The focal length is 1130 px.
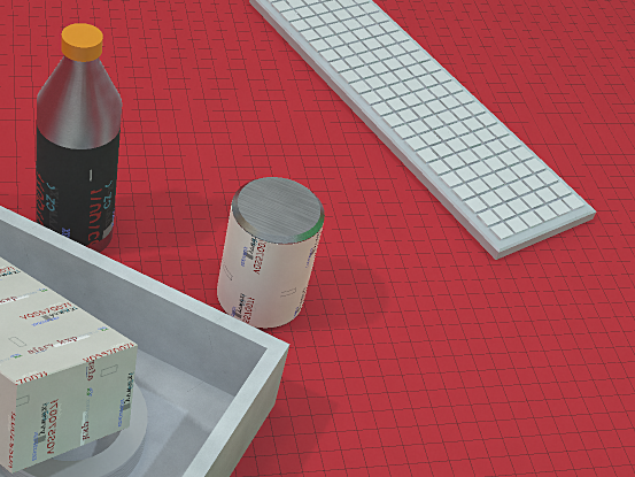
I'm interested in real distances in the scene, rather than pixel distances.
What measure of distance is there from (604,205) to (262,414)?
0.459 metres

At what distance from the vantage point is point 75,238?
3.074ft

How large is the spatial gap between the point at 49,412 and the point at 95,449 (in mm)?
117

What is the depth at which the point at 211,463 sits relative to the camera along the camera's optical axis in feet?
2.465

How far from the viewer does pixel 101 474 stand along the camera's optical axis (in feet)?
2.578

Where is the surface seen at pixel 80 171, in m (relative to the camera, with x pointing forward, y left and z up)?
(0.885, 0.186, 0.052)

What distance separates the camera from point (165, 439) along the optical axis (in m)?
0.843

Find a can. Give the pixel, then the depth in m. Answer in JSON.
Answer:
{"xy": [269, 251], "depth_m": 0.868}

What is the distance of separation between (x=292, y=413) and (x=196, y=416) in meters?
0.075

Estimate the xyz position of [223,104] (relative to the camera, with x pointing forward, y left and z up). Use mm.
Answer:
(1133, 95, 135)

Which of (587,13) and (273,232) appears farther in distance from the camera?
(587,13)

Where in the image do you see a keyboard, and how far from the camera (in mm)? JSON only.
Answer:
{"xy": [424, 115], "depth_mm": 1150}

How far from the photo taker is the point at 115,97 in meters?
0.870

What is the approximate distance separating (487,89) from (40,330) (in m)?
0.644

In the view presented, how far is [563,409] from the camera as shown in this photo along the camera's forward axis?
0.935 m

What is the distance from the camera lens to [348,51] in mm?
1205

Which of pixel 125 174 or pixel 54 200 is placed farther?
pixel 125 174

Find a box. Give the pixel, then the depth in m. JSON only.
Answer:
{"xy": [1, 356], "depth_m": 0.715}

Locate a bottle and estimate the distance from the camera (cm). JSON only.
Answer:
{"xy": [78, 143], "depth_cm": 86.3}

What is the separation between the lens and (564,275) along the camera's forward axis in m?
1.047

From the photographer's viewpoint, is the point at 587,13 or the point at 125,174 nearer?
the point at 125,174
